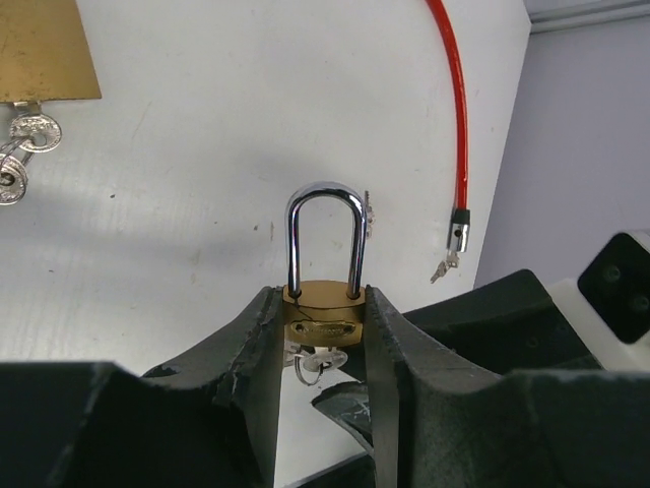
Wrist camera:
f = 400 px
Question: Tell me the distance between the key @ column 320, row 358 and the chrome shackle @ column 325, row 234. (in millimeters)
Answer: Roughly 197 millimetres.

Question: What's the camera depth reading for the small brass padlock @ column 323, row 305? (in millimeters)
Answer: Depth: 138 millimetres.

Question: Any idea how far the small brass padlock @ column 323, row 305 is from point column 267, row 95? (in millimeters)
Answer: Around 199 millimetres, point to point.

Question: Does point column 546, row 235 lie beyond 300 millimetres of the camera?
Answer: yep

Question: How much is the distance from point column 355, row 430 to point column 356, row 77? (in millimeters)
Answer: They're about 295 millimetres apart.

